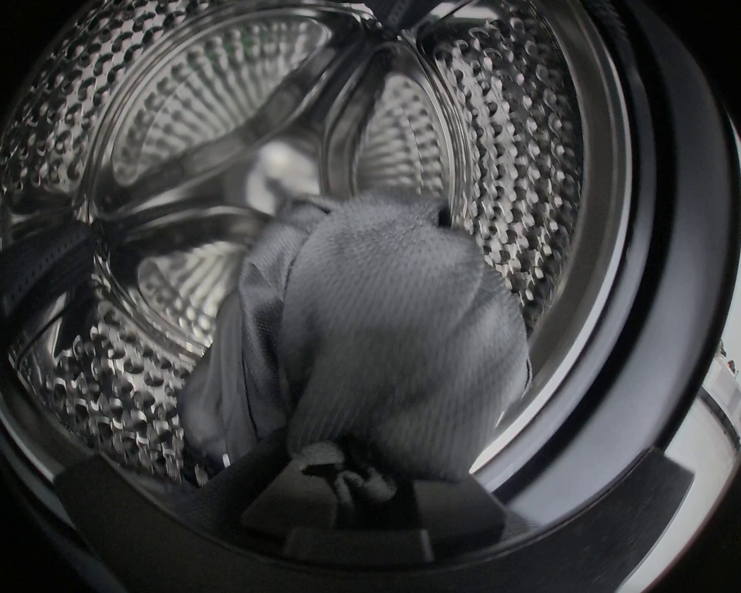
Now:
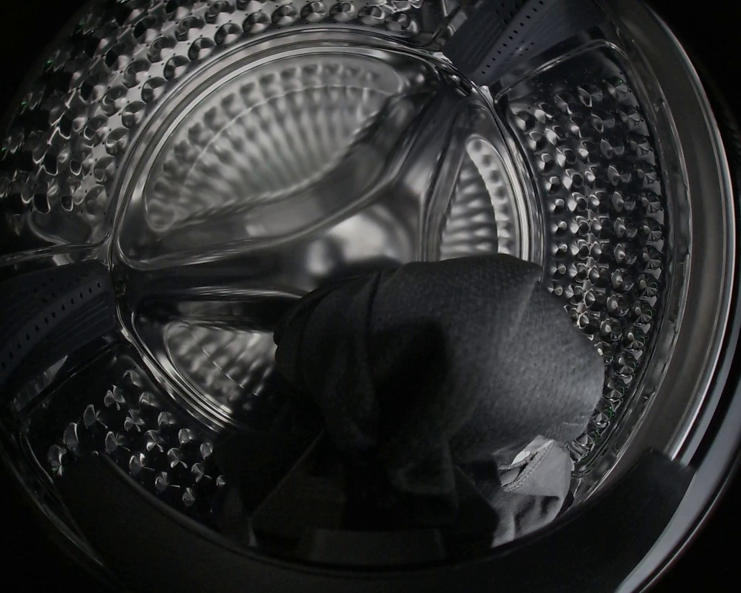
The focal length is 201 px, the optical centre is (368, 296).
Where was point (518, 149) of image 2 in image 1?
[443, 86]
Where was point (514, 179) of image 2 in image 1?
[440, 114]
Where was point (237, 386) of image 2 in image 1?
[199, 306]
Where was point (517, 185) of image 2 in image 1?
[444, 119]
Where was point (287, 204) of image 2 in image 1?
[224, 146]
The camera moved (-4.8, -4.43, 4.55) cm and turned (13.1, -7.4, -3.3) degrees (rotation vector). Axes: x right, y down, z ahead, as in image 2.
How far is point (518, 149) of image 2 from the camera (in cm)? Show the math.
In image 1: (443, 86)
Lens distortion: too large to triangulate
Depth by eye ≈ 18.1 cm
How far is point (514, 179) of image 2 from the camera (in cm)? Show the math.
In image 1: (440, 114)
Lens distortion: too large to triangulate
Depth by eye ≈ 21.0 cm
